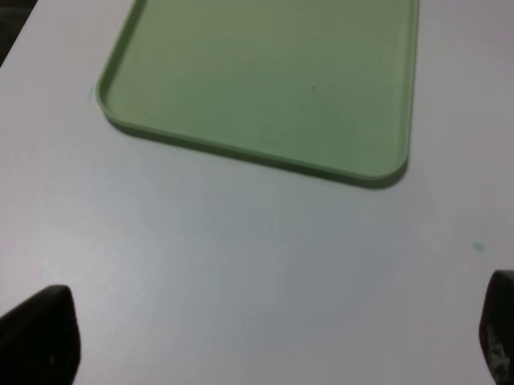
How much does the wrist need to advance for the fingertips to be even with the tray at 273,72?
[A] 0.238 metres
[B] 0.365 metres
B
